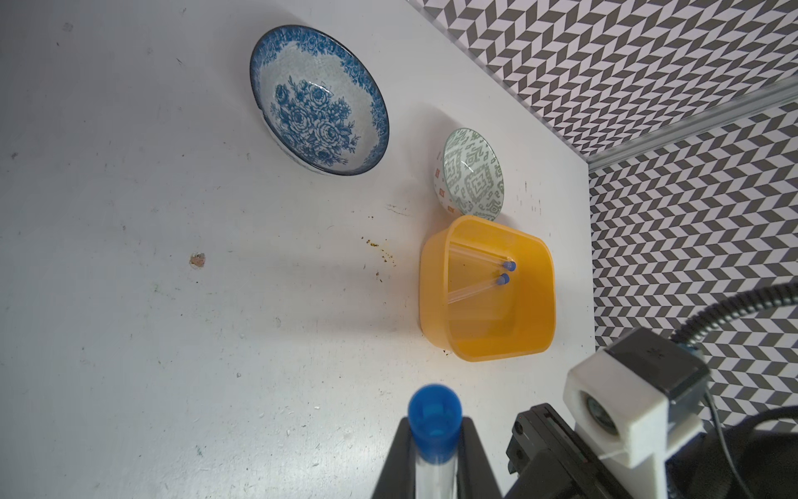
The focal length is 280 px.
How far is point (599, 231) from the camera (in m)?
0.771
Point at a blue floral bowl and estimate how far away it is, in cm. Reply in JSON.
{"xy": [320, 101], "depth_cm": 28.6}
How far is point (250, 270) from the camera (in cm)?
25.2
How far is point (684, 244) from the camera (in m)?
0.643
